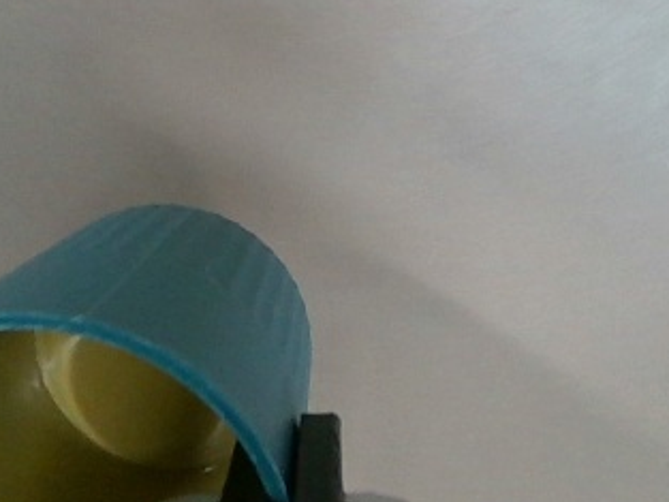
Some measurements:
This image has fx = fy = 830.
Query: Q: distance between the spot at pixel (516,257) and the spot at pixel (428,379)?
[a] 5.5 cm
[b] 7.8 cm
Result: [a] 5.5 cm
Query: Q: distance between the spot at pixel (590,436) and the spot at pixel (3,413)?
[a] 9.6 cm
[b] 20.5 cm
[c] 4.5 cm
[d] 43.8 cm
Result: [b] 20.5 cm
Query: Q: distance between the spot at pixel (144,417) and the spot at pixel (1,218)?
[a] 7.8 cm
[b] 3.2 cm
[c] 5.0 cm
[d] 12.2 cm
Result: [d] 12.2 cm
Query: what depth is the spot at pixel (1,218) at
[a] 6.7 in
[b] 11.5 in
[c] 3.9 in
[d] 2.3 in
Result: [b] 11.5 in
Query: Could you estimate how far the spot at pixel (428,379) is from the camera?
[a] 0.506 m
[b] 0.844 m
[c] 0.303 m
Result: [c] 0.303 m
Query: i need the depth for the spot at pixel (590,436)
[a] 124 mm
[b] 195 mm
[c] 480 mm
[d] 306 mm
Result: [d] 306 mm
